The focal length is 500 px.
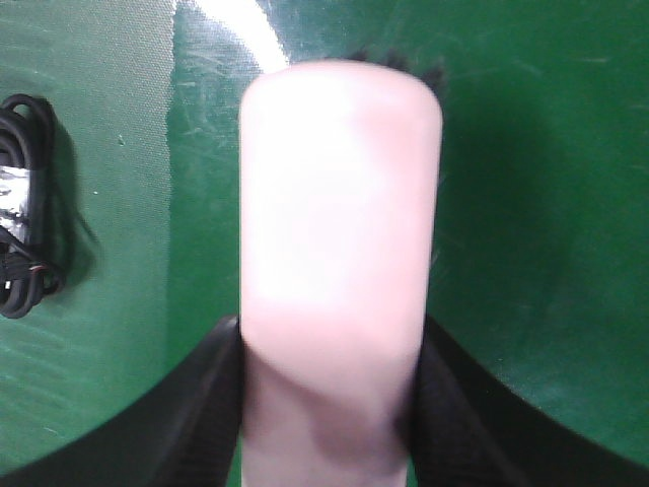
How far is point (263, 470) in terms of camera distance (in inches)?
4.22

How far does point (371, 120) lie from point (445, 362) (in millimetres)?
50

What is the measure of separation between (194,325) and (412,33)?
17.0 cm

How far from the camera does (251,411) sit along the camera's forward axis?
0.252 ft

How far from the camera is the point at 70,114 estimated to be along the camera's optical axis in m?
0.234

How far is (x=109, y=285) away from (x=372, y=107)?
205mm

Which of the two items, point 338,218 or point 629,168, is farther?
point 629,168

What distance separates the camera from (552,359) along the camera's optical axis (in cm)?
22.0

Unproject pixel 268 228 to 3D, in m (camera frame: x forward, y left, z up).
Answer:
(0.104, 0.012, 0.000)

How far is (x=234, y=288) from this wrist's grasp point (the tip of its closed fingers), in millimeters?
130

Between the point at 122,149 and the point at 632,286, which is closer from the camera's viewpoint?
the point at 632,286

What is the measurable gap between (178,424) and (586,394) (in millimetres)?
202

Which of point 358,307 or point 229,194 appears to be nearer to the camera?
point 358,307

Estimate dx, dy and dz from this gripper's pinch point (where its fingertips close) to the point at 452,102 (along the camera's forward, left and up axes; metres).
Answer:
(0.079, -0.051, 0.079)

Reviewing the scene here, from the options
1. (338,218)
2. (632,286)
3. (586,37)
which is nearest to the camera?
(338,218)

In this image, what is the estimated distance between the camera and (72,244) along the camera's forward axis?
0.254 metres

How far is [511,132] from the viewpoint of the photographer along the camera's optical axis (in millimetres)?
198

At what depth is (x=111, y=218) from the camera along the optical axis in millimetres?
245

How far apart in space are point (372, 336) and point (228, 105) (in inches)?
5.75

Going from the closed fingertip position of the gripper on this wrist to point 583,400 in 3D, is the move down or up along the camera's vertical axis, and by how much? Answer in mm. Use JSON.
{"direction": "down", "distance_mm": 47}

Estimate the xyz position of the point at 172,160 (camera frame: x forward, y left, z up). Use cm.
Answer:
(23.0, 7.0, 3.0)

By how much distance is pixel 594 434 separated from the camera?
0.225m

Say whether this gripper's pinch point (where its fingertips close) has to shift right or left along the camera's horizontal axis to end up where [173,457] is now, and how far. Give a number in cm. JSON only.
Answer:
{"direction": "left", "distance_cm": 2.3}

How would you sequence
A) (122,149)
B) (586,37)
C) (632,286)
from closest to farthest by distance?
(586,37) < (632,286) < (122,149)

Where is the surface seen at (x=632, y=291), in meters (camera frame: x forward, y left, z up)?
(0.205, -0.125, -0.026)

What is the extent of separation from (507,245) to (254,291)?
137mm

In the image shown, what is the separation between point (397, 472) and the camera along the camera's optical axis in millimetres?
105
